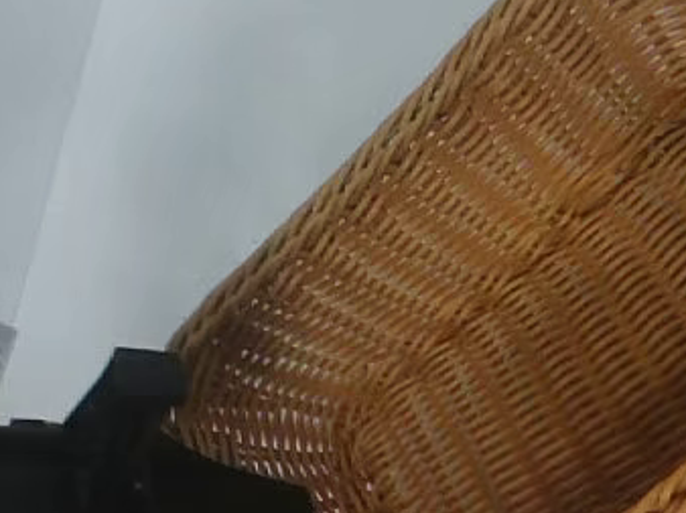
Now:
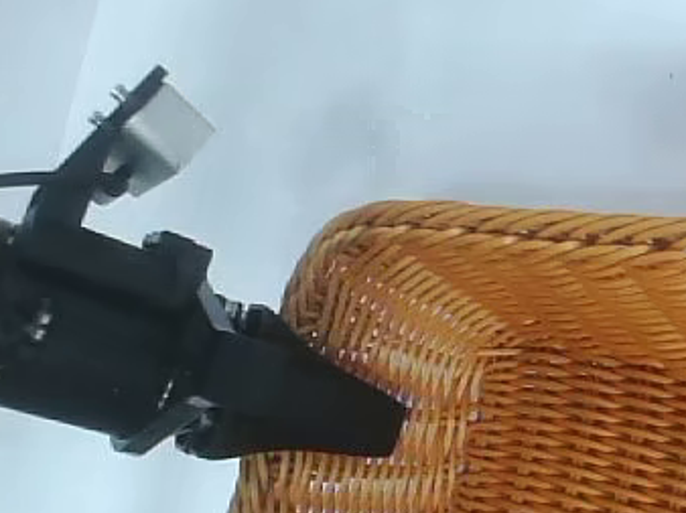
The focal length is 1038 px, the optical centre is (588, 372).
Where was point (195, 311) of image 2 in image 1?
moved
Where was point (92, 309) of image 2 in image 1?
moved
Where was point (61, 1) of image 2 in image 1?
[69, 21]
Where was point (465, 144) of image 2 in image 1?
hidden
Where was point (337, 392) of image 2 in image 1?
moved
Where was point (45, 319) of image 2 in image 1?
moved
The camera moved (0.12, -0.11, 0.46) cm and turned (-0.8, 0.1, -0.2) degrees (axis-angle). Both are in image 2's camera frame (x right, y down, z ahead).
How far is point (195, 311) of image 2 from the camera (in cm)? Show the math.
Same point in image 1: it moved, so can't triangulate
Estimated depth ≈ 31.3 cm
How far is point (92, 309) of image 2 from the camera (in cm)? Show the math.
Same point in image 1: it moved, so can't triangulate
Estimated depth ≈ 29.8 cm
